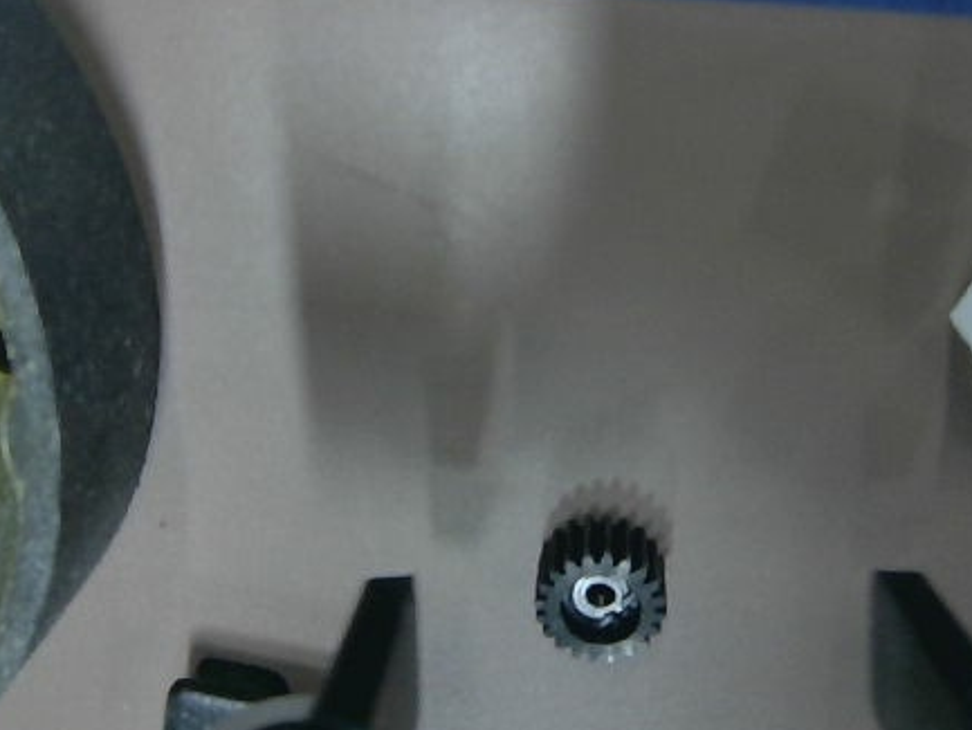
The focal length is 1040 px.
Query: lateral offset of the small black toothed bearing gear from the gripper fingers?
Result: Left: 0.2 in.
